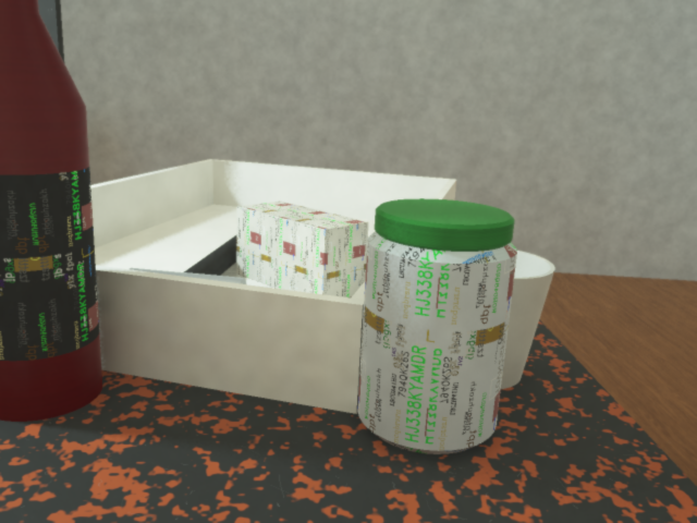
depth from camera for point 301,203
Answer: It's 40.3 inches away.
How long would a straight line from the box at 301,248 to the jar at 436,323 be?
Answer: It's about 11.2 inches.
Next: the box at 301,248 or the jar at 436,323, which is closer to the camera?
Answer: The jar.
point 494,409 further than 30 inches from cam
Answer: No
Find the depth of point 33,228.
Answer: Roughly 14.4 inches.
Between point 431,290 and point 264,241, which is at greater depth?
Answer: Point 264,241.
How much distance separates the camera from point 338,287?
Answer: 24.5 inches, roughly.
